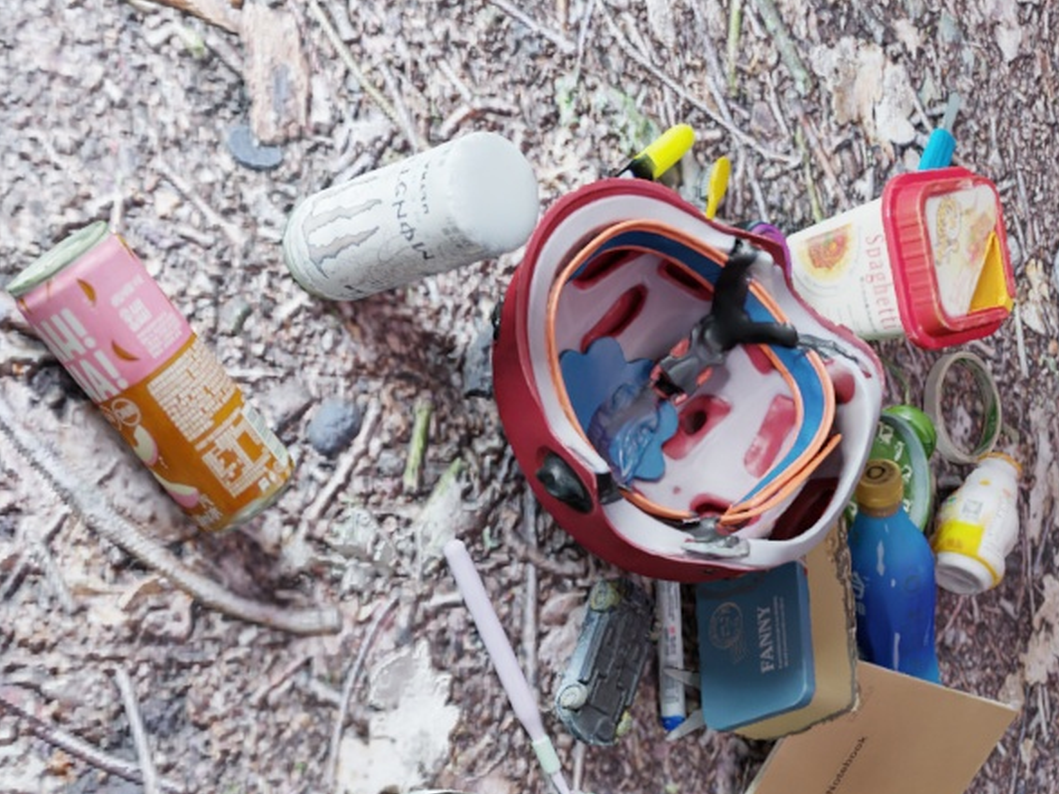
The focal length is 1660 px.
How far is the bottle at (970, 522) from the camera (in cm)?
124.6
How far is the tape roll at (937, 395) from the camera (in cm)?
128.0
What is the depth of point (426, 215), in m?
0.81
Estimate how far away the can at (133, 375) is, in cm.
78.4
